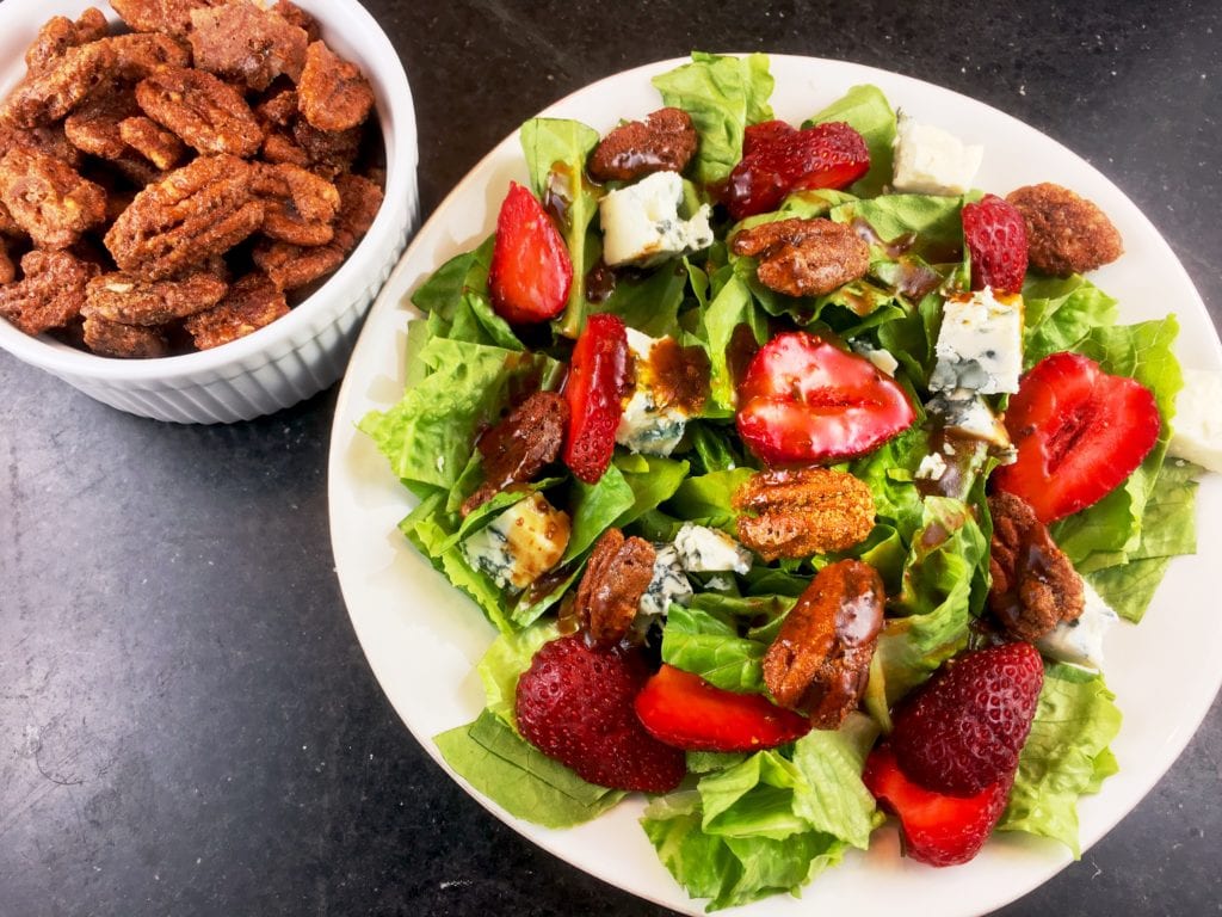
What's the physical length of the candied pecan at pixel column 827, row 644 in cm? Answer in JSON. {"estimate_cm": 3.3}
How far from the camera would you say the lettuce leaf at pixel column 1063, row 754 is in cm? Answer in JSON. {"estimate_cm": 34.7}
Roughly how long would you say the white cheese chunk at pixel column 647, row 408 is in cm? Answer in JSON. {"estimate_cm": 2.8}
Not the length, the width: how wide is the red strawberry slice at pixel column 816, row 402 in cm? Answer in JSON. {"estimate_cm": 2.9}
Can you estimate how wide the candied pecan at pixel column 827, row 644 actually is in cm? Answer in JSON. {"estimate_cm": 2.0}
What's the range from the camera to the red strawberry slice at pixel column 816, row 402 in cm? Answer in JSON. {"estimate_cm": 35.9}
